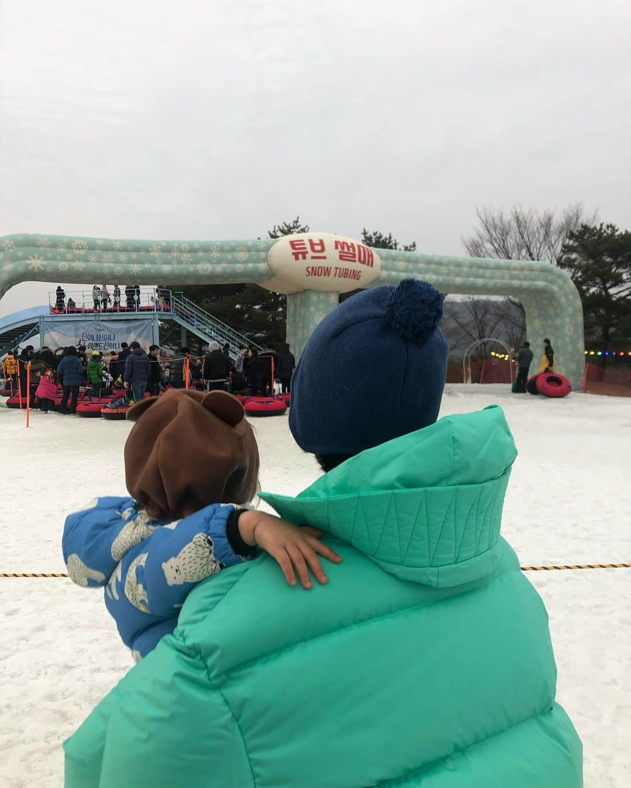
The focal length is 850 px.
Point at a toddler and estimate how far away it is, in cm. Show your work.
Position in the image: (180, 515)
Edges: (112, 614), (242, 405)
Apparent size = √((242 − 112)² + (614 − 405)²) = 246 px
Actual size ≈ 32.9 cm
Distance from the camera = focal length × actual size ÷ apparent size = 850 × 32.9 ÷ 246 = 113.7 cm
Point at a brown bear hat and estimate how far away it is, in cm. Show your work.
Position in the image: (189, 452)
Edges: (124, 463), (256, 443)
Apparent size = √((256 − 124)² + (463 − 443)²) = 134 px
Actual size ≈ 18.1 cm
Distance from the camera = focal length × actual size ÷ apparent size = 850 × 18.1 ÷ 134 = 114.8 cm
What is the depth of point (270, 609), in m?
0.832
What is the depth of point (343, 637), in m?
0.850
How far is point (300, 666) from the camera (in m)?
0.830
